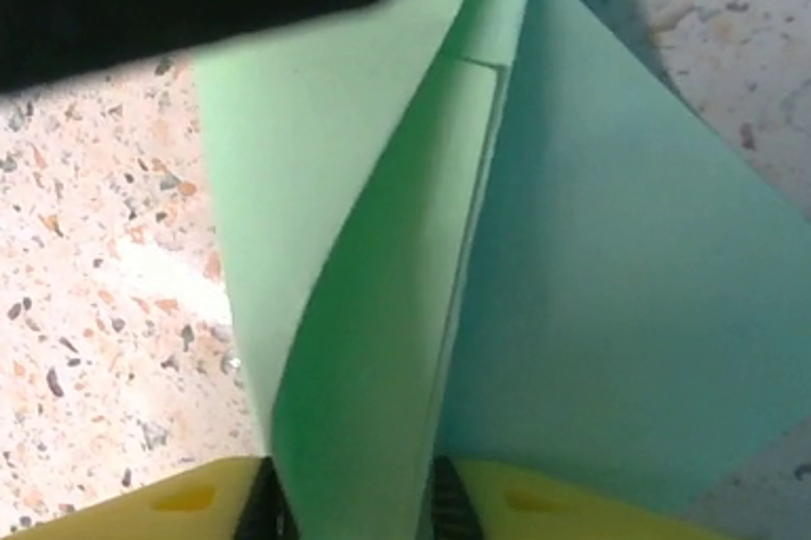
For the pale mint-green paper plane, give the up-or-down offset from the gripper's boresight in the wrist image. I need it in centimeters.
Up: 2.4 centimeters.
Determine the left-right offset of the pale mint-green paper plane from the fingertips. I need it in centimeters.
Right: 2.8 centimeters.
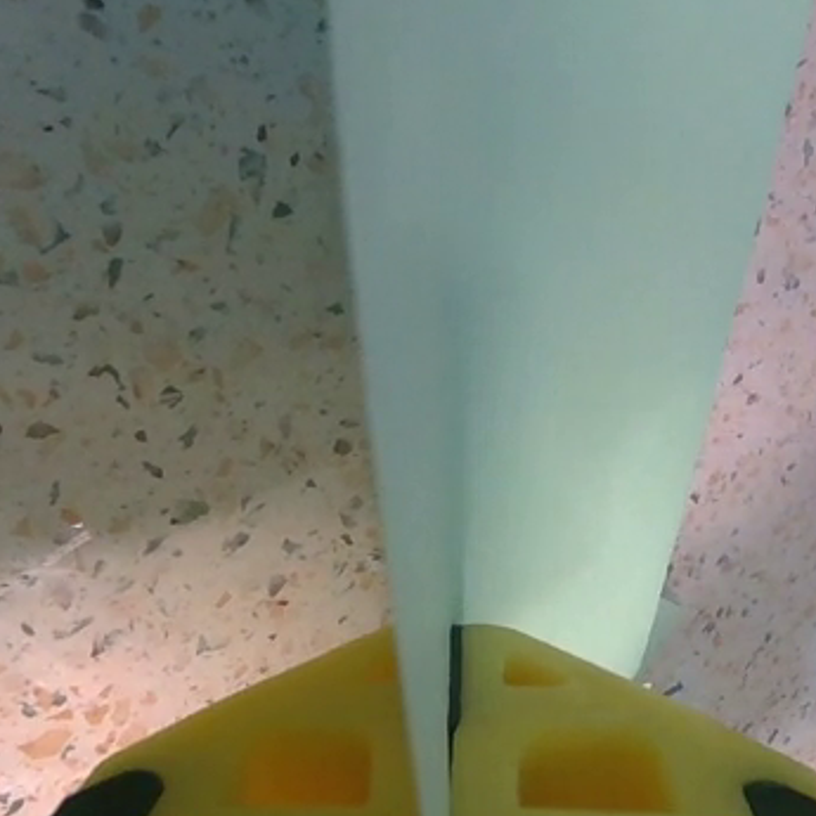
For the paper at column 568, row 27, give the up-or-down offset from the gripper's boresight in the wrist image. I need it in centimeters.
Up: 5.5 centimeters.
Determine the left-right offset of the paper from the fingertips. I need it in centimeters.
Right: 1.3 centimeters.
